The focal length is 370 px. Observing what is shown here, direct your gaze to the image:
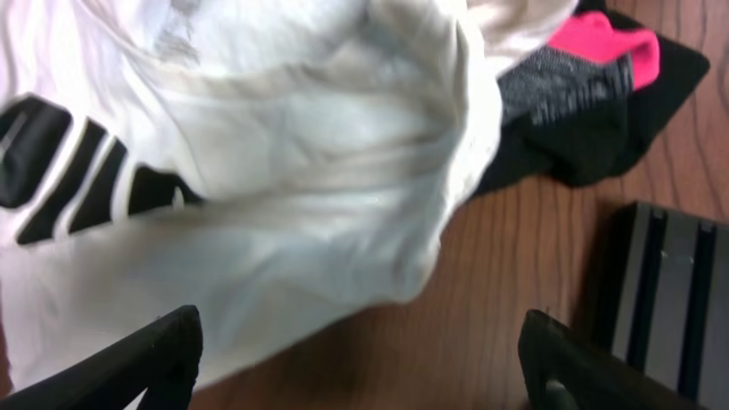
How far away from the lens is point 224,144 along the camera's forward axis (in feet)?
0.523

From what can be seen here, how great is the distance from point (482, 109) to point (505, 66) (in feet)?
0.076

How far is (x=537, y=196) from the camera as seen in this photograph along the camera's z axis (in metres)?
0.196

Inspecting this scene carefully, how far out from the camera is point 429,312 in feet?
0.608

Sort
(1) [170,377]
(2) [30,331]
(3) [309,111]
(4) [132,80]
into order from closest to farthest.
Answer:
(1) [170,377], (3) [309,111], (4) [132,80], (2) [30,331]

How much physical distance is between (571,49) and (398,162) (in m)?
0.073

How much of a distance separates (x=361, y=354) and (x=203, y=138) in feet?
0.416

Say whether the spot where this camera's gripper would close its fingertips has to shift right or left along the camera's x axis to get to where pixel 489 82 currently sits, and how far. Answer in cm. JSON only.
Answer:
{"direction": "right", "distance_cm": 3.6}

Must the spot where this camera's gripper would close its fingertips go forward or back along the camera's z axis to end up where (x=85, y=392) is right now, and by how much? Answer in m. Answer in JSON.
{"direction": "back", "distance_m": 0.037}

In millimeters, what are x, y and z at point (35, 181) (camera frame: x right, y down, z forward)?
(-178, -12, 201)

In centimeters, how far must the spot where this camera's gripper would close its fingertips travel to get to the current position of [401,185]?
8.4

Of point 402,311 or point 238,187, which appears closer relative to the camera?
point 238,187

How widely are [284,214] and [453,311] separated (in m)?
0.104

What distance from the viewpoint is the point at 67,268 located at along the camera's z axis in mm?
215

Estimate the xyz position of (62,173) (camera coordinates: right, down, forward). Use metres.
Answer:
(-0.164, -0.016, 0.201)

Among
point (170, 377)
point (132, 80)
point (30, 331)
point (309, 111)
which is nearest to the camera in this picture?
point (170, 377)

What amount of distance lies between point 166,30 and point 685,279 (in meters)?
0.247

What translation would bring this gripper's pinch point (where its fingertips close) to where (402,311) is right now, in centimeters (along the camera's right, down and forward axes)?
(2.1, 2.0, 9.2)

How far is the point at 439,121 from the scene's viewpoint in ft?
0.453

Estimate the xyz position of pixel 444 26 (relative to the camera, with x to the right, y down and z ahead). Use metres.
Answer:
(0.023, -0.049, 0.101)

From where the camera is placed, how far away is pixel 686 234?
165 mm

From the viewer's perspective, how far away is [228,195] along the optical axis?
0.171 meters

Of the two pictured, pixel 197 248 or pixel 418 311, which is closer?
pixel 418 311

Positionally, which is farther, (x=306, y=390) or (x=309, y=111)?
(x=306, y=390)

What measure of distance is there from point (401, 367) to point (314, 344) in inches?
1.76

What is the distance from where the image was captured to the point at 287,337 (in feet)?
0.623

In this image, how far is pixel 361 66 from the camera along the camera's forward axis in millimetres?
132
